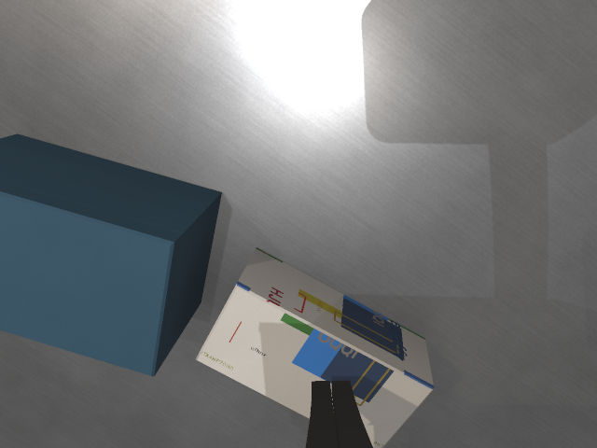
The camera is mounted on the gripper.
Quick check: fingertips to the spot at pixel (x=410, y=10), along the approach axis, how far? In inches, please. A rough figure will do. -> approximately 1 in
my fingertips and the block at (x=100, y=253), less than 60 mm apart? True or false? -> false
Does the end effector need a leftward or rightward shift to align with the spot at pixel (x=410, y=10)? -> right
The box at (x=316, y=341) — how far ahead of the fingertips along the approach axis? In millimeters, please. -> approximately 10 mm
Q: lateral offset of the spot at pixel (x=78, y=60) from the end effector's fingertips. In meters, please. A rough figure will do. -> left by 0.09 m
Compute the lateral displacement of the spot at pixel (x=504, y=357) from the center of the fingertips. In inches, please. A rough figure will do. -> right by 3 in
